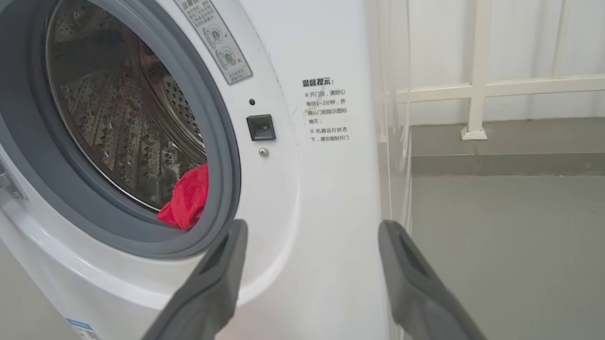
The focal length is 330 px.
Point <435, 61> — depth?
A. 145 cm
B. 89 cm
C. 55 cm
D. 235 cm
B.
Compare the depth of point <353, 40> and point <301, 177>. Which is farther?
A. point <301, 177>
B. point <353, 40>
A.
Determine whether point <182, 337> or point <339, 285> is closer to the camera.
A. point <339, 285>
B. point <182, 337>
B.
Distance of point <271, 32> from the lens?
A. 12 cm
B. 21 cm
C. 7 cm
B.
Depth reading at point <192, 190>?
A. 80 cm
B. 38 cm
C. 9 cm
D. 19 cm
B.
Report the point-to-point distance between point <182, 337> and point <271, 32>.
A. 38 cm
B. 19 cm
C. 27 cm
B.
